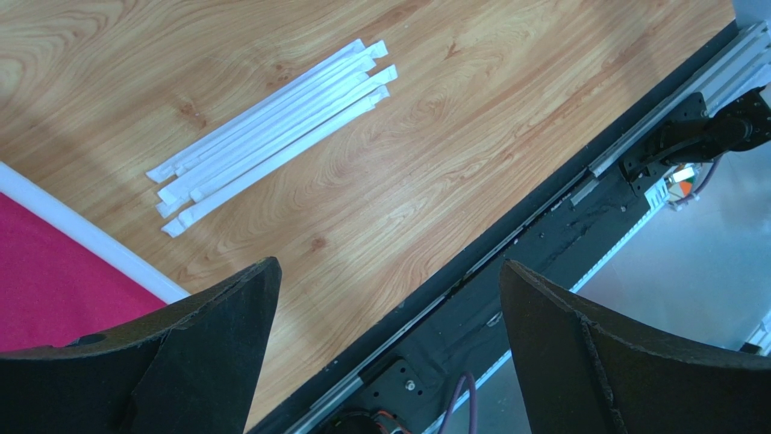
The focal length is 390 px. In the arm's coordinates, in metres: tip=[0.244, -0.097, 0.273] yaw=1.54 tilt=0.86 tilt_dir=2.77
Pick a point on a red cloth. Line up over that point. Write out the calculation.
Red cloth: pixel (68, 297)
Where the gripper would land: (294, 219)
Gap right in the picture ≈ -0.162 m
Gap up in the picture ≈ -0.043 m
Picture right, in the arm's axes = (cos(yaw), sin(yaw)) = (cos(1.54), sin(1.54)) = (0.031, 1.000)
Picture up, in the arm's axes = (-sin(yaw), cos(yaw)) = (-1.000, 0.031)
Move = gap right × picture right + gap up × picture up = -0.162 × (0.031, 1.000) + (-0.043) × (-1.000, 0.031) = (0.038, -0.163) m
Goal = tip + move = (0.244, -0.097) + (0.038, -0.163) = (0.282, -0.260) m
Distance to move = √(0.038² + (-0.163)²) = 0.167 m
Lined up before the move (within 0.02 m)? 0.167 ≥ 0.02, so no
